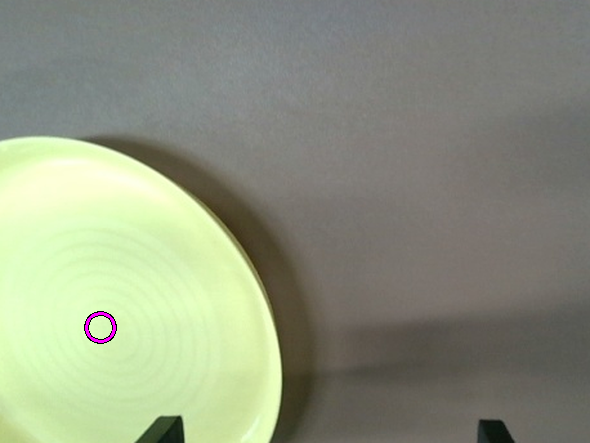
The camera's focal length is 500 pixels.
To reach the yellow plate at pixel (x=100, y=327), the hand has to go left.
